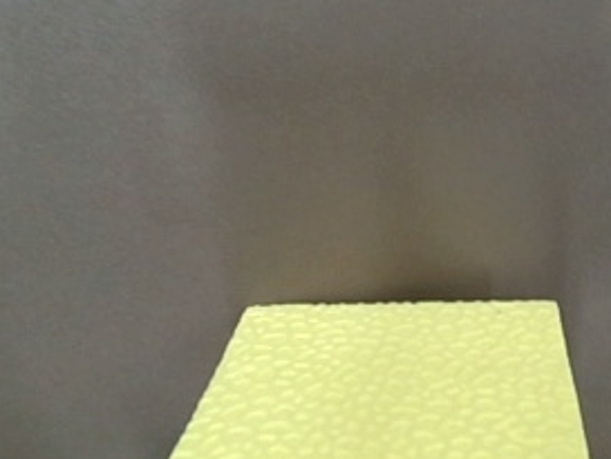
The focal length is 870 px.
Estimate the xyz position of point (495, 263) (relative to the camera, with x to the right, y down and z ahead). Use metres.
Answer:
(0.038, 0.007, 0.169)

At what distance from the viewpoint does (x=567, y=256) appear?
168 millimetres

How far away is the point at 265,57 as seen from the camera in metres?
0.16

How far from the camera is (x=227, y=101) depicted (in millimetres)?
162

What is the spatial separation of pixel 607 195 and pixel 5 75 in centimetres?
11.3

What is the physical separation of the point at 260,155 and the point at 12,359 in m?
0.06

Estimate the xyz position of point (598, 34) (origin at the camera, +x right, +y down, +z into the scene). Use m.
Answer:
(0.054, -0.036, 0.154)

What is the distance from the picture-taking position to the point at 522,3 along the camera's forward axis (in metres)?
0.15

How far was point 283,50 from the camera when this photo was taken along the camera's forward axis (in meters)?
0.16

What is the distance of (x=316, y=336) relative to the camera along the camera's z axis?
0.15 meters

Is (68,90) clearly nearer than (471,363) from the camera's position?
No

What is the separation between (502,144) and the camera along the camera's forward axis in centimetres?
16.2

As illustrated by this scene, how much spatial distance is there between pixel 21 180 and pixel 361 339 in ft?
0.23

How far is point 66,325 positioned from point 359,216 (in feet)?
0.20

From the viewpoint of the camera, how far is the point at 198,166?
166 mm

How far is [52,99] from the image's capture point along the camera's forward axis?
163mm

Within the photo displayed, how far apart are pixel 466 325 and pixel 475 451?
0.128 ft

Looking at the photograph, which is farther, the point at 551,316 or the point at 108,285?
the point at 108,285

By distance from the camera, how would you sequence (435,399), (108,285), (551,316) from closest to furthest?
(435,399) < (551,316) < (108,285)

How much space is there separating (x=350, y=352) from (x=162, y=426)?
0.05 meters

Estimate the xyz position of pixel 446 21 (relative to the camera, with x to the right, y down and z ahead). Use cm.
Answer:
(2.6, -3.8, 15.5)

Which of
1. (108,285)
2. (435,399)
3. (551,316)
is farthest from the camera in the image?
(108,285)
